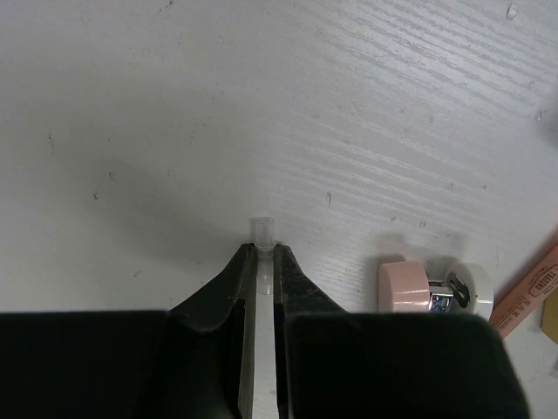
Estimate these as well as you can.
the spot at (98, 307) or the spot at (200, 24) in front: the spot at (200, 24)
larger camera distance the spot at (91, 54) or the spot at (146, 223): the spot at (146, 223)
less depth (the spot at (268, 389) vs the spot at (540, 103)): the spot at (540, 103)
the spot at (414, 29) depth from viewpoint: 0.122m
